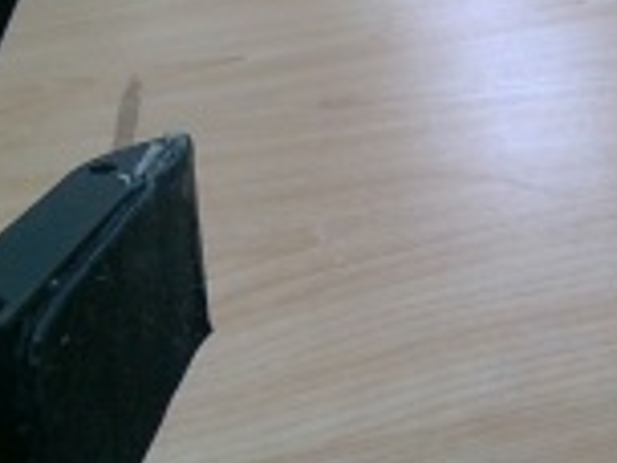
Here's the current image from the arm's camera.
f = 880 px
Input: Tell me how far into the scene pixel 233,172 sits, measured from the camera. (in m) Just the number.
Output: 0.380
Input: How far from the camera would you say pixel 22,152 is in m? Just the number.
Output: 0.418
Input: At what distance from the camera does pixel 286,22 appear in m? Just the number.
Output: 0.475
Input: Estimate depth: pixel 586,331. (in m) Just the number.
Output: 0.282
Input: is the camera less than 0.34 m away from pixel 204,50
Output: no
